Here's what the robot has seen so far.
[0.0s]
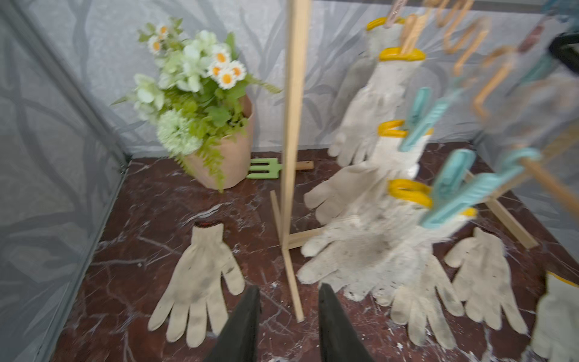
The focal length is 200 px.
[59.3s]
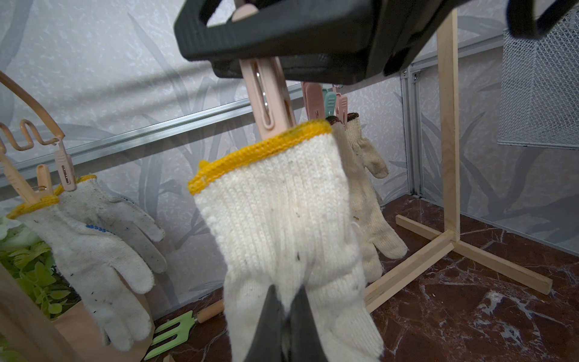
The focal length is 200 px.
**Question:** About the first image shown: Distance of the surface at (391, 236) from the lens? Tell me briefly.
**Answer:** Approximately 7.3 inches.

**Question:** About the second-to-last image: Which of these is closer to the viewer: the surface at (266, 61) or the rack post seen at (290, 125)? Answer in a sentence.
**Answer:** That would be the rack post seen at (290, 125).

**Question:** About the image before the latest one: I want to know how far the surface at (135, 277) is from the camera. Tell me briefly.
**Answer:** Approximately 15.8 inches.

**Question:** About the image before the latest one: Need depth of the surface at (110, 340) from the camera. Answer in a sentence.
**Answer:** The depth is 13.6 inches.

